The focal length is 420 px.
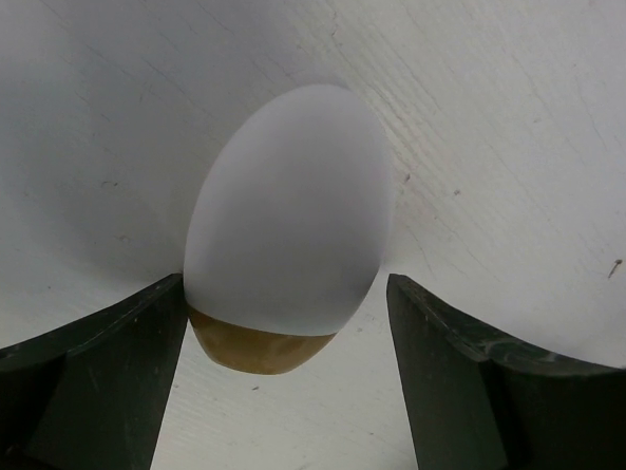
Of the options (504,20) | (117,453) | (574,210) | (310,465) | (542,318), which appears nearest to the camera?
(117,453)

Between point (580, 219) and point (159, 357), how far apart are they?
16.1cm

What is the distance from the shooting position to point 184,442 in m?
0.195

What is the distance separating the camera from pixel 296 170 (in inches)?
4.91

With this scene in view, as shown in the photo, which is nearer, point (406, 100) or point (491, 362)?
point (491, 362)

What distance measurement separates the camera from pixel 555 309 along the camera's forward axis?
187mm

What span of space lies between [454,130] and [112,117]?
0.348 ft

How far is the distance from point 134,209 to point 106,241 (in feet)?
0.053

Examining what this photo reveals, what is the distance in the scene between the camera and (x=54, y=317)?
149 mm

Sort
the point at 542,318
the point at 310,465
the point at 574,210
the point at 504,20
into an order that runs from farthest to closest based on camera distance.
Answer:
the point at 310,465
the point at 542,318
the point at 574,210
the point at 504,20

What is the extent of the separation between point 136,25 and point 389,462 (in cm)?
23.6

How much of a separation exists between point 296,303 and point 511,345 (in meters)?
0.071

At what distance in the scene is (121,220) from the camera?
13.4cm

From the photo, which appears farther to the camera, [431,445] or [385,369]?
[385,369]

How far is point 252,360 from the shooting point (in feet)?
0.470

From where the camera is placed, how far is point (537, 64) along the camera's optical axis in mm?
130

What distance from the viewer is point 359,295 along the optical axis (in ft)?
0.496

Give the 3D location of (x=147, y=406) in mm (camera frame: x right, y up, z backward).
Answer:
(-45, -46, -110)

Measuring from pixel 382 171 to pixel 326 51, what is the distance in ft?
0.138

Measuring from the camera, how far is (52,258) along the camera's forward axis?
137 mm

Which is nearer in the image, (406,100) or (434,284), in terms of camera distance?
(406,100)

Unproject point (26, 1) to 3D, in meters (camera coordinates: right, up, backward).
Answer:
(-0.072, 0.059, -0.101)

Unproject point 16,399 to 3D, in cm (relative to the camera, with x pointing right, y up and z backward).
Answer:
(-4.5, -2.5, -6.0)
